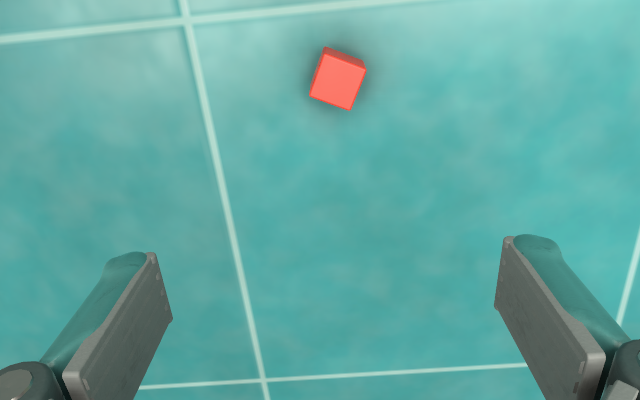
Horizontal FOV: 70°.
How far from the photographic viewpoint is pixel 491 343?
1.693 ft

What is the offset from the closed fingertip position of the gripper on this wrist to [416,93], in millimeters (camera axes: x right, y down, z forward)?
(79, -112, 254)

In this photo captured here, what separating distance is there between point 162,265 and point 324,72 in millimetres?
263

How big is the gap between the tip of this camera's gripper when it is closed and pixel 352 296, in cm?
36.3

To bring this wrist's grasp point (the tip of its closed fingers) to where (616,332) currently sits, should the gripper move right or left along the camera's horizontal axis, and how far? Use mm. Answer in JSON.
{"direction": "right", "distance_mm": 57}

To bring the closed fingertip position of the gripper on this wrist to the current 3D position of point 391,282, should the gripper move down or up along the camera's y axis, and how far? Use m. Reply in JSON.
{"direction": "down", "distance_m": 0.063}

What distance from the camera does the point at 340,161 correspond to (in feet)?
1.369

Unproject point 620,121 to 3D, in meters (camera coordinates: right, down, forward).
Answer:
(0.259, -0.068, 0.398)

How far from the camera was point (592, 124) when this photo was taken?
399mm

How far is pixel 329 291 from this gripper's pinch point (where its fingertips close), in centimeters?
35.8

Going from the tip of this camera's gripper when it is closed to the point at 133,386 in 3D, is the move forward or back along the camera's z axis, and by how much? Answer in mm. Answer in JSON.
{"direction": "back", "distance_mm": 22}

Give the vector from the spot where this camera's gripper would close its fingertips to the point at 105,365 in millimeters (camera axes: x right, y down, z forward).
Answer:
(-50, 14, -33)

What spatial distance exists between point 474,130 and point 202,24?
0.801 feet

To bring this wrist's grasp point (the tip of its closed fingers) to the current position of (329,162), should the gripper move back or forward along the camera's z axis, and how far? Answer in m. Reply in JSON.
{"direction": "forward", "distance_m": 0.283}

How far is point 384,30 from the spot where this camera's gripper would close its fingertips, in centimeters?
28.4

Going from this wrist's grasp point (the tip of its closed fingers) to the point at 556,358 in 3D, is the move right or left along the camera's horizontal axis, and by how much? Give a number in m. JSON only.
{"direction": "right", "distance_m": 0.048}

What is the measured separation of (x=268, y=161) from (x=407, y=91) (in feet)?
0.447

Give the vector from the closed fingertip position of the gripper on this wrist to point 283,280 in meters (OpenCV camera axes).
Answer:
(-0.041, 0.061, 0.345)

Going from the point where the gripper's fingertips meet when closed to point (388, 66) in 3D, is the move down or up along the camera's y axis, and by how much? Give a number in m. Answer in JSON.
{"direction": "up", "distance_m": 0.132}

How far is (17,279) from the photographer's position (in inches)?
18.98
